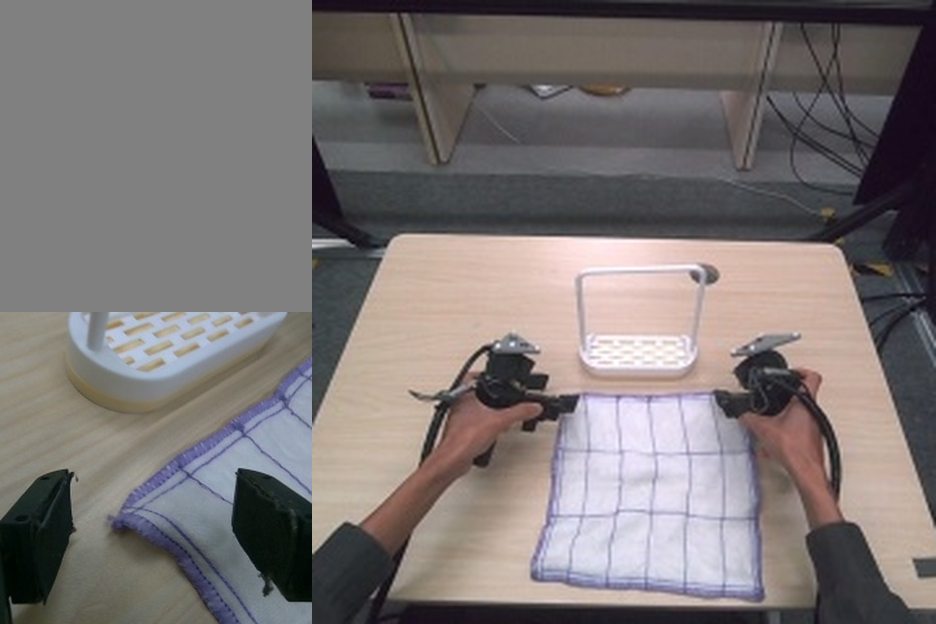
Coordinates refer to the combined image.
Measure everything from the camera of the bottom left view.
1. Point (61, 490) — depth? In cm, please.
8.3 centimeters.
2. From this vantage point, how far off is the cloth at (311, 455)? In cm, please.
17.2 centimeters.
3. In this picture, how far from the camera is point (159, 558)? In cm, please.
11.6 centimeters.
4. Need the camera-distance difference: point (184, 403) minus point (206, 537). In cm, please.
3.8 centimeters.
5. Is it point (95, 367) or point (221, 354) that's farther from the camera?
Point (221, 354).
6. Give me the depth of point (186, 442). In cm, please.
15.0 centimeters.
